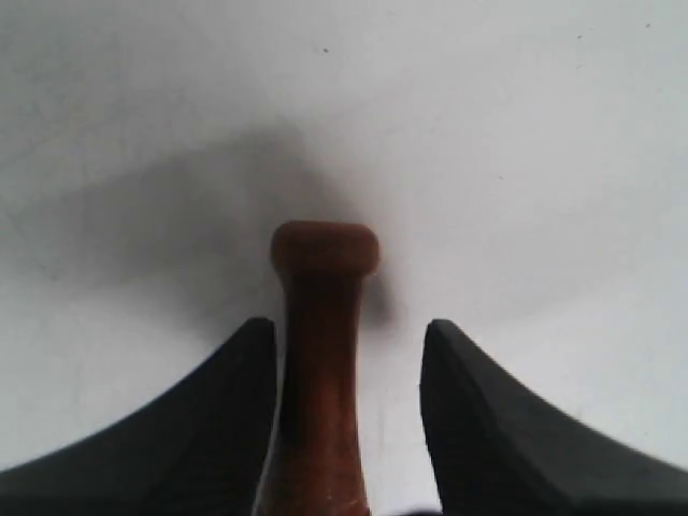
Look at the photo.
- viewer distance to the pestle at (x=320, y=324): 11cm
- range delta point (x=633, y=251) minus point (x=300, y=277): 3cm
- nearest to cam (point (x=223, y=116)|point (x=682, y=447)): Point (x=223, y=116)
- distance the pestle at (x=320, y=324) to point (x=281, y=72): 6cm
- depth reading for point (x=490, y=245): 14cm
- point (x=281, y=72) camera depth: 13cm
- point (x=415, y=317) depth from viewpoint: 14cm
